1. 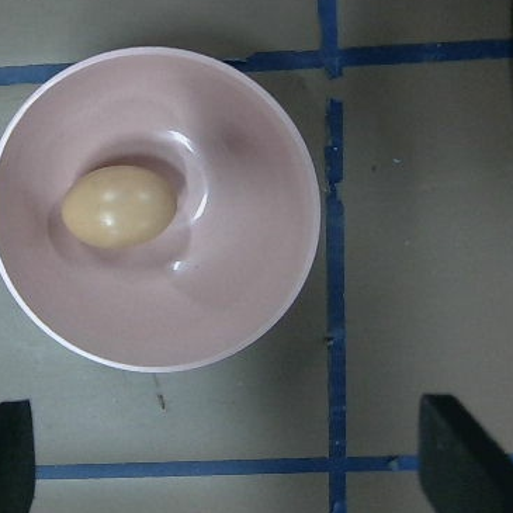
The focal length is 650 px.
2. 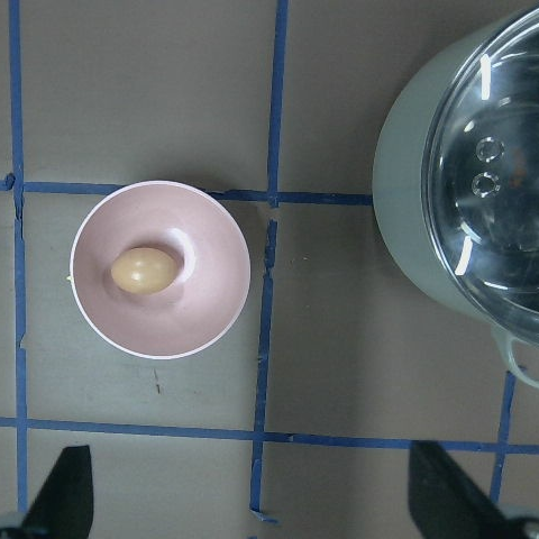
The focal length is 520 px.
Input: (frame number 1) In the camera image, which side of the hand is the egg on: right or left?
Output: left
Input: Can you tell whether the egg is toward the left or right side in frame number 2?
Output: left
